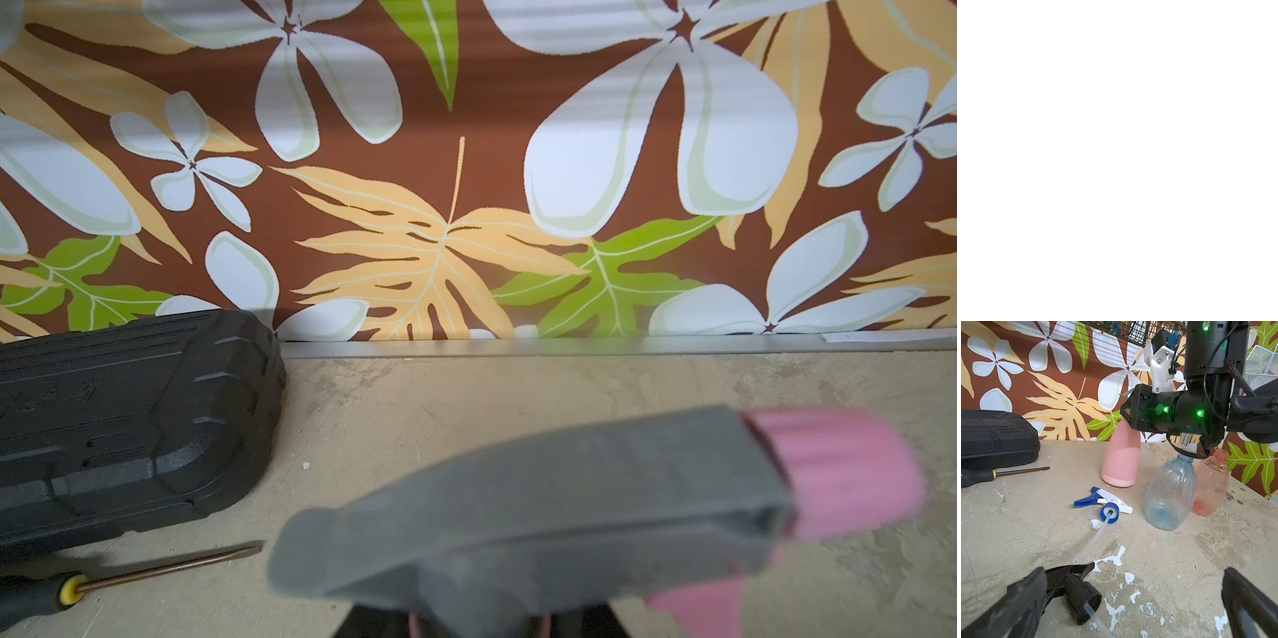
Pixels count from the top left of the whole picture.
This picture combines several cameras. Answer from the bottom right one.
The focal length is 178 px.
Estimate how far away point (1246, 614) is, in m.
0.074
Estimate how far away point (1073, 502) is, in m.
0.327
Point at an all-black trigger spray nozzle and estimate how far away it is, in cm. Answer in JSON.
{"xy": [1074, 592], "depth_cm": 18.2}
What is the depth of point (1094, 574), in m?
0.229
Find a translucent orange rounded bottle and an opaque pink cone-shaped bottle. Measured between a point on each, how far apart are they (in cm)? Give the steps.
Translucent orange rounded bottle: at (1210, 483), depth ≈ 37.1 cm
Opaque pink cone-shaped bottle: at (1121, 458), depth ≈ 36.4 cm
Difference across the image ≈ 19.3 cm
Depth difference = 37.1 - 36.4 = 0.7 cm
Straight-line distance = √(difference across the image² + depth difference²) = √(19.3² + 0.7²) = 19.3 cm
